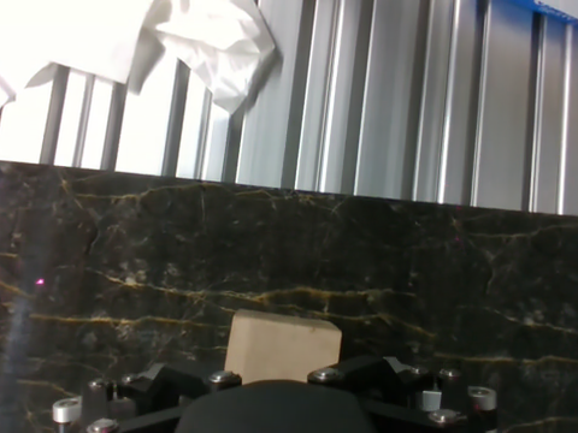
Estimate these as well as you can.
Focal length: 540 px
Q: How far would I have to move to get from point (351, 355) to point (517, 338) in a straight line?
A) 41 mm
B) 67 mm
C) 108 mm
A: C
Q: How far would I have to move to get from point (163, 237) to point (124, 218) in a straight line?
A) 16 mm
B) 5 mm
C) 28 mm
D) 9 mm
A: C
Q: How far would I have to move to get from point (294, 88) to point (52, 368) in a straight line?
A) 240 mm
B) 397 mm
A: A
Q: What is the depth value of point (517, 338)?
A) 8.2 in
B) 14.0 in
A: B
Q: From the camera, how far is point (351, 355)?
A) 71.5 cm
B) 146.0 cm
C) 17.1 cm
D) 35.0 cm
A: D
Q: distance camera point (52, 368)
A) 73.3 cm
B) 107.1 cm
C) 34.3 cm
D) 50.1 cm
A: C
